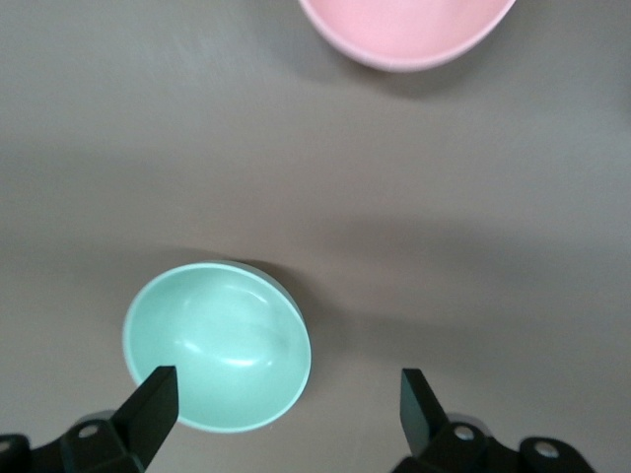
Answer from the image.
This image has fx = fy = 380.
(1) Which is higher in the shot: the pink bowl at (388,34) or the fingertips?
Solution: the pink bowl at (388,34)
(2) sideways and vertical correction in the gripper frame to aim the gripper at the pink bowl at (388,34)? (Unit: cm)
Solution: right: 5.9 cm, up: 18.3 cm
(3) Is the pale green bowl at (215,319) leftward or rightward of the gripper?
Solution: left
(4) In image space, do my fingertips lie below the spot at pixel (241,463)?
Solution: no
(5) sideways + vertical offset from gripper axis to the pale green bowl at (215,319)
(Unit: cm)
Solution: left: 7.2 cm, down: 2.5 cm
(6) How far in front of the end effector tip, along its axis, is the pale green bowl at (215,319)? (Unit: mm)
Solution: 150 mm
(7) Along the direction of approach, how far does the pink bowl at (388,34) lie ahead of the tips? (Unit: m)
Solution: 0.108 m
